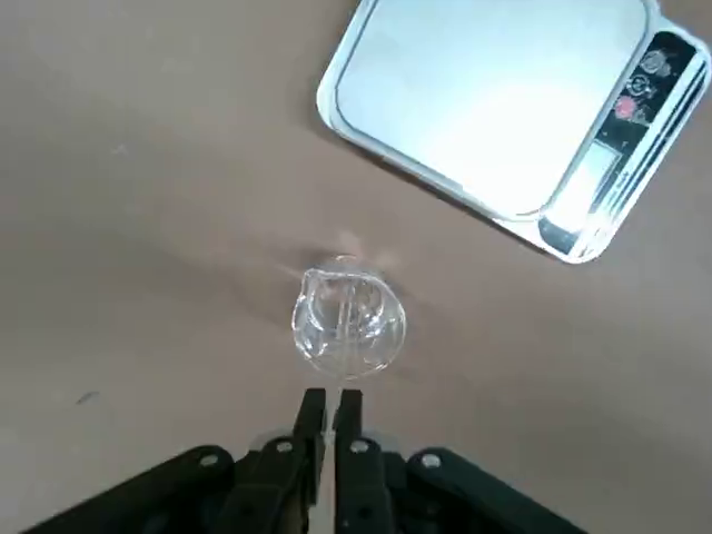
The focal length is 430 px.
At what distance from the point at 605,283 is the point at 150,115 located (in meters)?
0.320

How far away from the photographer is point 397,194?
0.281m

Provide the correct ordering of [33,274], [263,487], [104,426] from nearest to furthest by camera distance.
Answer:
[263,487]
[33,274]
[104,426]

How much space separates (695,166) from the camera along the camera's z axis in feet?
0.934

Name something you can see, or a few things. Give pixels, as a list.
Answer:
- small beaker [347, 318]

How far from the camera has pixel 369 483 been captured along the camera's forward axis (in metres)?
0.089

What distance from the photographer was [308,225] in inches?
11.12

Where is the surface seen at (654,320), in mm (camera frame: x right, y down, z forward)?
(212, 34, 306)

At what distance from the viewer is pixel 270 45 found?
26.0 centimetres

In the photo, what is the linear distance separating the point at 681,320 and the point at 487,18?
248mm

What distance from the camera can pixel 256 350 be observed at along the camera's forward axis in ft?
0.981

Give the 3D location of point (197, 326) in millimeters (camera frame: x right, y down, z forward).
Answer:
(-109, 36, 294)

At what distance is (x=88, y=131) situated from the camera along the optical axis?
26.6 centimetres

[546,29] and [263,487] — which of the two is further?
[546,29]

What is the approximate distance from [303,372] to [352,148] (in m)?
0.155

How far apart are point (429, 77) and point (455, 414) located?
0.227 m

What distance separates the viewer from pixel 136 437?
30.9 centimetres

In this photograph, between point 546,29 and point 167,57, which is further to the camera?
point 167,57
